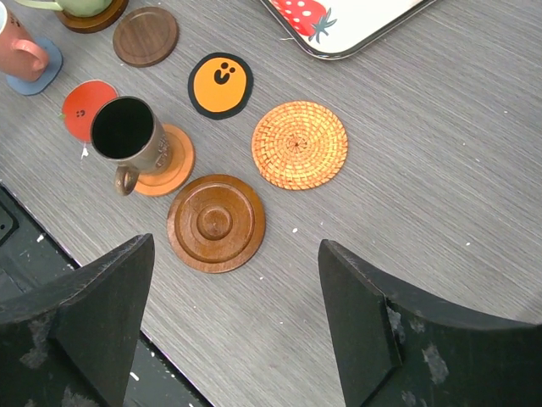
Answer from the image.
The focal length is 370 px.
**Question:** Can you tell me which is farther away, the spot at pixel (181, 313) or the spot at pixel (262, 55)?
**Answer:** spot at pixel (262, 55)

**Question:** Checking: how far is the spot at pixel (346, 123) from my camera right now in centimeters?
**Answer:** 42

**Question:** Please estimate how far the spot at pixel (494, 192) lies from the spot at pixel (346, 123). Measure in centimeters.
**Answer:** 17

